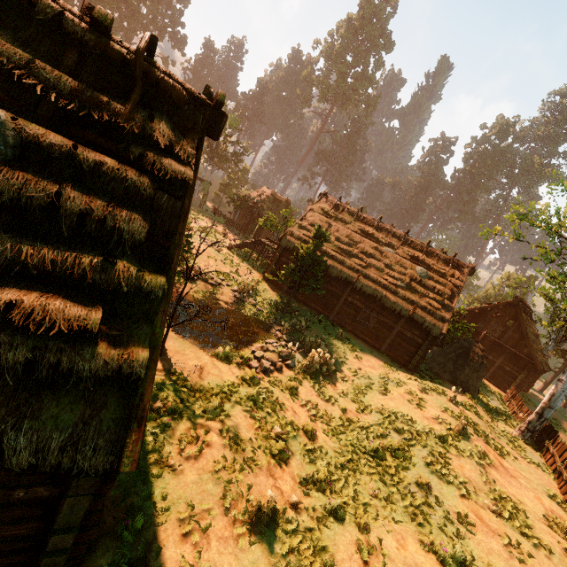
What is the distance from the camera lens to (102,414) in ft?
11.0

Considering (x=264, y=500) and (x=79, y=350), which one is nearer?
(x=79, y=350)

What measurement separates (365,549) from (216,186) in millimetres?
66281

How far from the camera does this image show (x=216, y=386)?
33.5ft

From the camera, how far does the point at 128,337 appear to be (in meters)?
3.72

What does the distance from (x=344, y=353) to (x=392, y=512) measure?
9457 millimetres

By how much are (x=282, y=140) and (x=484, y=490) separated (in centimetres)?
7855

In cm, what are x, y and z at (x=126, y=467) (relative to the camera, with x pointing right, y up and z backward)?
(-178, -209, -322)

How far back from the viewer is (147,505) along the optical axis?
19.3 ft

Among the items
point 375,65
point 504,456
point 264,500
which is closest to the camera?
point 264,500

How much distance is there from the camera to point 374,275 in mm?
19328

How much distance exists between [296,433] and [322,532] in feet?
10.1

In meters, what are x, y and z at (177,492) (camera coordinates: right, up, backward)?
(-2.37, -4.68, -6.36)

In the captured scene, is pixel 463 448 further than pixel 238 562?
Yes

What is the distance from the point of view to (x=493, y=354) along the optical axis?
88.2 ft

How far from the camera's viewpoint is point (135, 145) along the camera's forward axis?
4.57m

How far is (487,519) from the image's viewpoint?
7.96 metres

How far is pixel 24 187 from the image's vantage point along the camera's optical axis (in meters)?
3.41

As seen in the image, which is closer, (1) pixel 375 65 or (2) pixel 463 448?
(2) pixel 463 448

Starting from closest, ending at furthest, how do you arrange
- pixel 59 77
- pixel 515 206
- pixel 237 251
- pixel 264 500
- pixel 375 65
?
pixel 59 77, pixel 264 500, pixel 515 206, pixel 237 251, pixel 375 65

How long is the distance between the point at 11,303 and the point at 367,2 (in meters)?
86.0

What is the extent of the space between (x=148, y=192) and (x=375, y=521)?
9295 mm

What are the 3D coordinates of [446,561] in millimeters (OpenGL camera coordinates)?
(3723, -6360, -6492)
